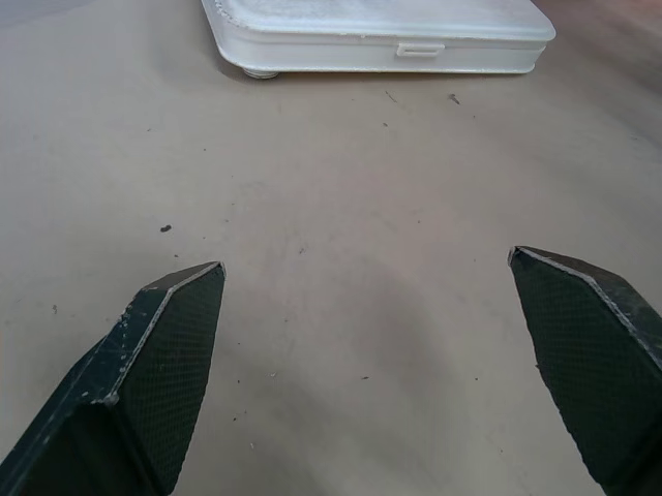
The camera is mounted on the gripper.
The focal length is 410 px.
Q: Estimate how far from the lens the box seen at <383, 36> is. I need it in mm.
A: 195 mm
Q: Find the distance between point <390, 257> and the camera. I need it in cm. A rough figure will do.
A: 15 cm
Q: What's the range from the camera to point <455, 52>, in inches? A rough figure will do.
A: 9 in
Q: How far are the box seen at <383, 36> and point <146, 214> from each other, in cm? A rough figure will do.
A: 14 cm
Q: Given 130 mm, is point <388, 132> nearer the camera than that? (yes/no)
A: No
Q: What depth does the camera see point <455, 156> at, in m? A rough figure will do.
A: 0.19 m
